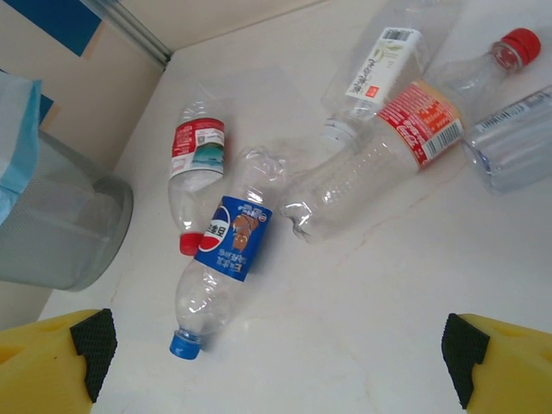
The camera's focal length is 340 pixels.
As far as I can tell, the pale table at <362, 328> is 27.3 centimeters from the camera.
The range from the camera to the white label at <388, 60> is 31.3 centimeters.
The vector from the pale table at <362, 328> to point <438, 42> has a length of 29.0 centimeters.
In terms of distance to the camera, between point <523, 265> and point <364, 258> the larger belongs to point <364, 258>.
Straight-line distance, point <364, 258> to the white label at <388, 60>: 18.3 centimeters.
The depth of point <203, 94> is 59.3 centimeters.
The distance from point <371, 366> to point <478, 47> is 30.6 centimeters.
The 3D distance between point <203, 94> and point <523, 265> comes to 52.5 centimeters.
